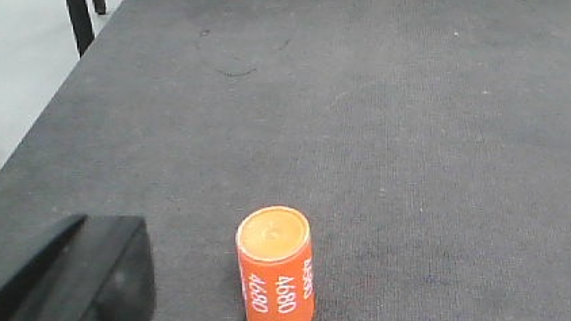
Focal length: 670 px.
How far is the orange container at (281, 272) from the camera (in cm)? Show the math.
Physical size ≈ 4.3 cm
Edge pixels: (241, 277), (311, 270)
Size in pixels = √((311 − 241)² + (277 − 270)²) = 70 px
Depth = focal length × physical size / size in pixels = 670 × 4.3 / 70 = 41.2 cm
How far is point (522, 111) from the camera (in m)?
0.658
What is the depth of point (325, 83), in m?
0.688
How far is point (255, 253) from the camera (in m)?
0.401
